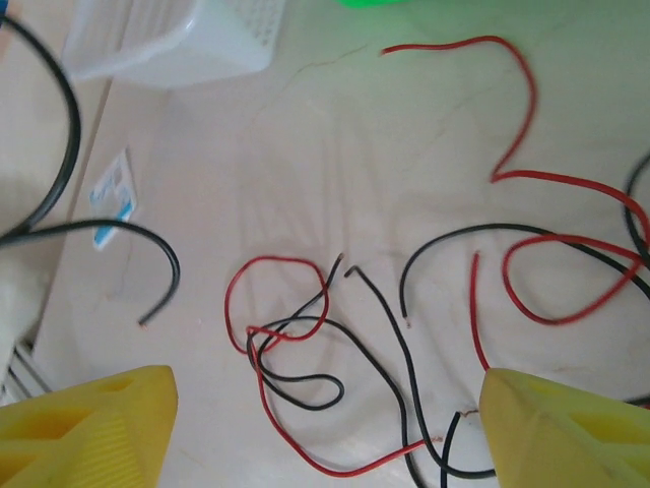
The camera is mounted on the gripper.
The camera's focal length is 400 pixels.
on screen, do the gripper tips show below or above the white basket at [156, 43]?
below
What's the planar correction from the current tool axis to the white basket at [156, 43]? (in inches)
left: 5.1 inches / up: 2.9 inches
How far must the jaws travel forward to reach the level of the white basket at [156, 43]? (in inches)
10.4 inches
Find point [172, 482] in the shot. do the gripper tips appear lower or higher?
higher
